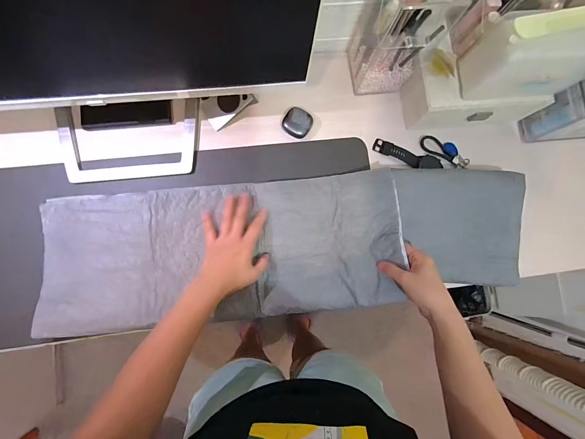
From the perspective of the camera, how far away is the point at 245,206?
49.4cm

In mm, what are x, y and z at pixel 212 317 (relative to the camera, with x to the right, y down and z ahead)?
(-131, 160, 473)

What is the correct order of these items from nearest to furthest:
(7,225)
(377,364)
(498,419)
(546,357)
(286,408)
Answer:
(498,419) < (286,408) < (7,225) < (546,357) < (377,364)

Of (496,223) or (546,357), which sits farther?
(546,357)

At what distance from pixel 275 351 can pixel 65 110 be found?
3.513ft

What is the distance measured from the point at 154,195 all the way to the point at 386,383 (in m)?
1.188

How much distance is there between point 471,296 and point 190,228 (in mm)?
977

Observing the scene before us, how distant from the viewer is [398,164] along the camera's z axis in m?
0.547

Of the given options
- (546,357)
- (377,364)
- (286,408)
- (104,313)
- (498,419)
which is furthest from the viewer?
(377,364)

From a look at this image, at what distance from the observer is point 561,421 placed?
0.885 metres

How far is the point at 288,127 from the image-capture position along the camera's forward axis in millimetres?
531

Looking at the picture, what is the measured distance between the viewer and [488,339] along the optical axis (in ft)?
3.940

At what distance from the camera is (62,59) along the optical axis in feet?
1.856

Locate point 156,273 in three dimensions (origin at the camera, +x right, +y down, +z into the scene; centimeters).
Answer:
(-22.8, 9.0, 48.6)

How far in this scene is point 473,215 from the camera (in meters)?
0.497

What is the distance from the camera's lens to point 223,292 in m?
0.427

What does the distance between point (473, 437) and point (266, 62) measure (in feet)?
2.230

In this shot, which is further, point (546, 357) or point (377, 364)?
point (377, 364)

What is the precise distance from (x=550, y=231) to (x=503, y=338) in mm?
583

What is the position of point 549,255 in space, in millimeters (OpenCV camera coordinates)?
(677, 95, 764)

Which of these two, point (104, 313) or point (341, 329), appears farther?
point (341, 329)

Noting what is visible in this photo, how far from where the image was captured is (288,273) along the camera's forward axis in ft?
1.640

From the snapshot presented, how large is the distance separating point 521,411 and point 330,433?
1187mm
